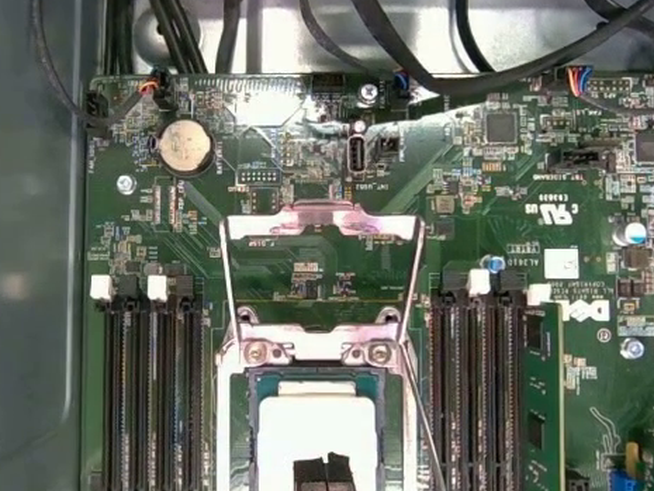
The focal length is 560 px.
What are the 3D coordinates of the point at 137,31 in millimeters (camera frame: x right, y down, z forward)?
(-81, -92, 235)

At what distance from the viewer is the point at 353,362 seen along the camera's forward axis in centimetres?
20.9

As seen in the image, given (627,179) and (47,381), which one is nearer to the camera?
(47,381)

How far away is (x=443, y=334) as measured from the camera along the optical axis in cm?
21.4

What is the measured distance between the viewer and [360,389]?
207mm

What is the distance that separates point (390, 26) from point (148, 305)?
129 millimetres

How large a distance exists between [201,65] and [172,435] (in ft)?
0.487

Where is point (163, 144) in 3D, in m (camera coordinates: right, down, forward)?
(-0.062, -0.039, 0.211)

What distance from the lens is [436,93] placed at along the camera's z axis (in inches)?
8.74

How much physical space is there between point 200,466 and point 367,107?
0.152 metres

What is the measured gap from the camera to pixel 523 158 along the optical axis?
223mm

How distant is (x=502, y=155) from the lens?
0.729 feet

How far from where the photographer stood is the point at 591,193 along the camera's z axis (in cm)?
22.3

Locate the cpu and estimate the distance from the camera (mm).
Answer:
[321,434], 203 mm

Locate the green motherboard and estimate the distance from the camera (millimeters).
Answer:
(549,180), 223 millimeters

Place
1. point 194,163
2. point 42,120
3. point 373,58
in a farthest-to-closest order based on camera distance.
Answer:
point 373,58 > point 194,163 > point 42,120

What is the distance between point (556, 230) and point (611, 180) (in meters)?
0.029

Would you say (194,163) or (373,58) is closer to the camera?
(194,163)

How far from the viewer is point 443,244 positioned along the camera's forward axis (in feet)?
0.717
